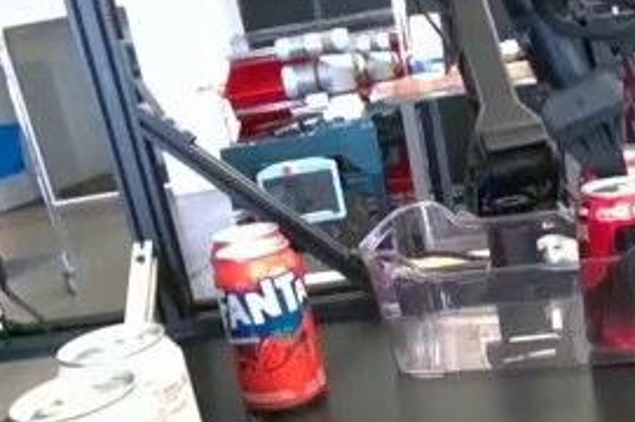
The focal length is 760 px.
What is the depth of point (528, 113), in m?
0.698
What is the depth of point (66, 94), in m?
3.842
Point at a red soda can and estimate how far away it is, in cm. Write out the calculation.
Pixel: (624, 233)
Edge pixels: (620, 179), (633, 352)
Size in the image = sqrt((633 - 620)**2 + (352 - 179)**2) = 173 px
Real size ~ 12.5 cm
Distance = focal length * real size / size in the image = 760 * 12.5 / 173 = 54.9 cm
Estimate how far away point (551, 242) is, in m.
0.678
